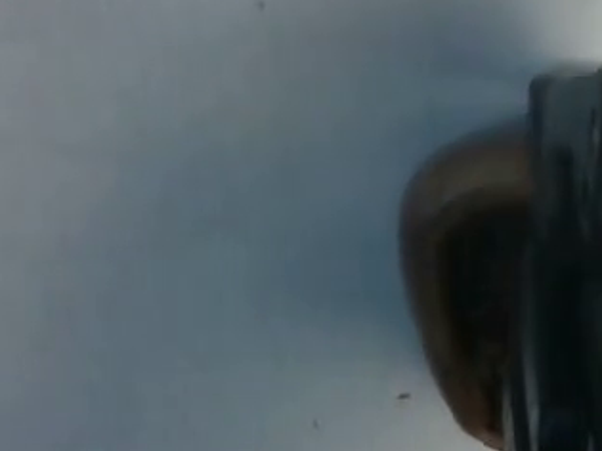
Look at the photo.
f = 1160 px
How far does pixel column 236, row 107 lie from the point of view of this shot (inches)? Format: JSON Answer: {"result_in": 10.4}
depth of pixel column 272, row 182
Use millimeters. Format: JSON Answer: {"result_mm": 276}
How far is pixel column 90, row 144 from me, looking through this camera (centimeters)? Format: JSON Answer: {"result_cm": 27.4}
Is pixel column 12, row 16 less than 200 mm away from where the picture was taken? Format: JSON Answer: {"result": false}
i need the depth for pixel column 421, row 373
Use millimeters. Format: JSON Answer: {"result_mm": 312}
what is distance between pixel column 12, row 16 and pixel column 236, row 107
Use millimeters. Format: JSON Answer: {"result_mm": 49}
